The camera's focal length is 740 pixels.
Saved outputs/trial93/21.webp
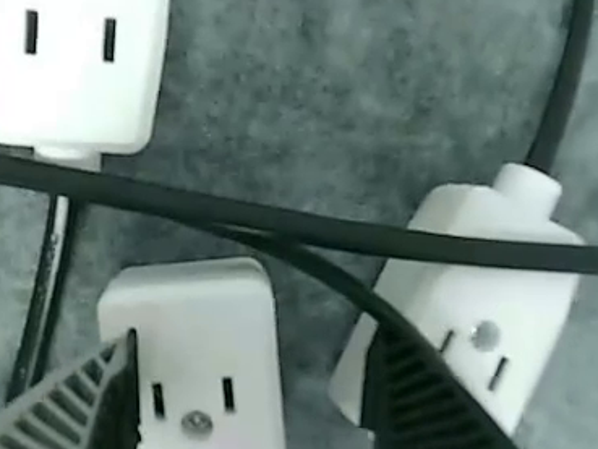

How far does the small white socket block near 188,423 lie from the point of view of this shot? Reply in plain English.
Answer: Measured from the camera, the small white socket block near 188,423 is 5.4 in away.
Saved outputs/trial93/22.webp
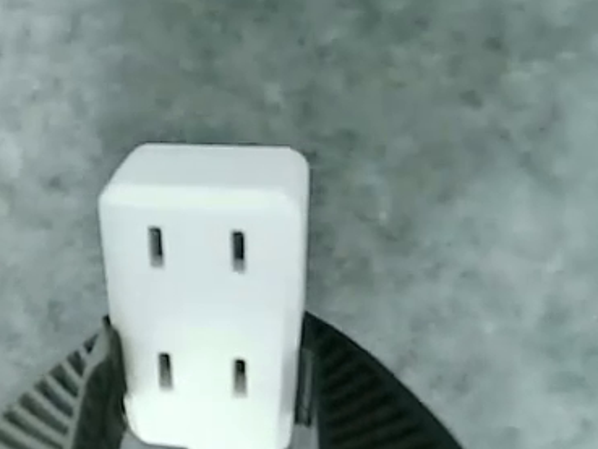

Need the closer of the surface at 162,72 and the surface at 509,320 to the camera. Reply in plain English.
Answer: Between the surface at 162,72 and the surface at 509,320, the lens is nearest to the surface at 162,72.
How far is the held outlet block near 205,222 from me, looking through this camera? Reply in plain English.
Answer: The held outlet block near 205,222 appears at a camera distance of 4.0 in.
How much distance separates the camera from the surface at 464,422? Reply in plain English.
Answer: The photo places the surface at 464,422 at a depth of 6.0 in.
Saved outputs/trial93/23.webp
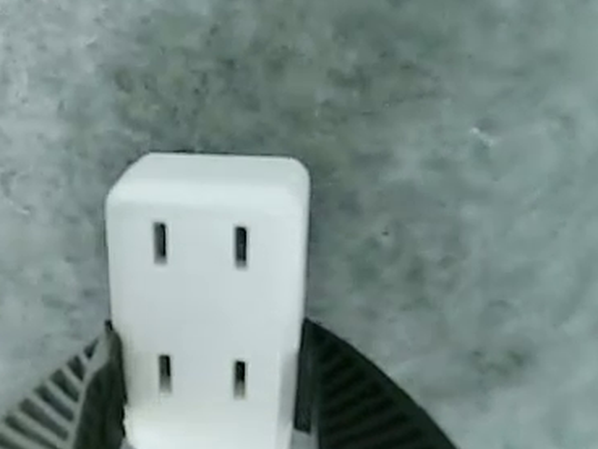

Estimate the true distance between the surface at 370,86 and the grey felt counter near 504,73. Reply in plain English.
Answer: Straight-line distance, the surface at 370,86 to the grey felt counter near 504,73: 0.9 in.
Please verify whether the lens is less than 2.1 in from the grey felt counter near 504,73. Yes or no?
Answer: no
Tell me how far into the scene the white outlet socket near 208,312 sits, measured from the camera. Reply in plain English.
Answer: The estimated depth of the white outlet socket near 208,312 from the camera is 4.3 in.
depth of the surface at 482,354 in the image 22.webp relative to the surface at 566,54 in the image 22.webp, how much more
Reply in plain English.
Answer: Depth-wise, the surface at 482,354 in the image 22.webp exceeds the surface at 566,54 in the image 22.webp by 1.0 in.
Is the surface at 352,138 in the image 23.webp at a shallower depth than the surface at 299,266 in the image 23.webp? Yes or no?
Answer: no
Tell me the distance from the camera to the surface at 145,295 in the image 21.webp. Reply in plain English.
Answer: The surface at 145,295 in the image 21.webp is at a depth of 5.1 in.
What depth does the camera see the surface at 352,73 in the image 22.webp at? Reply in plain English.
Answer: The surface at 352,73 in the image 22.webp has a depth from the camera of 4.6 in.
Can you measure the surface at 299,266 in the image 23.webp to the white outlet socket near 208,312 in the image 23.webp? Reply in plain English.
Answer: Straight-line distance, the surface at 299,266 in the image 23.webp to the white outlet socket near 208,312 in the image 23.webp: 0.6 in.
